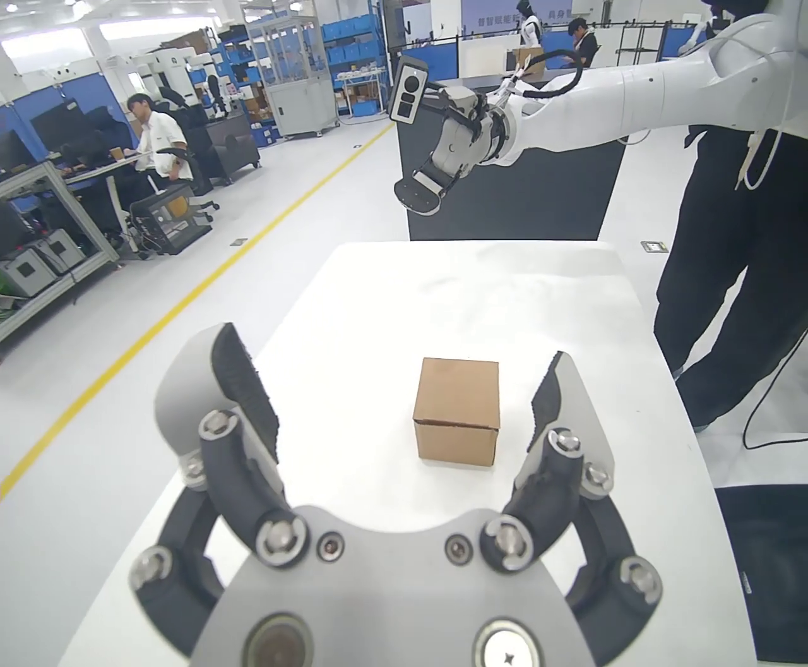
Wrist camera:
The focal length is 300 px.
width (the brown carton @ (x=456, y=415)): 7.9 centimetres
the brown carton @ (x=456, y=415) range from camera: 28.5 centimetres
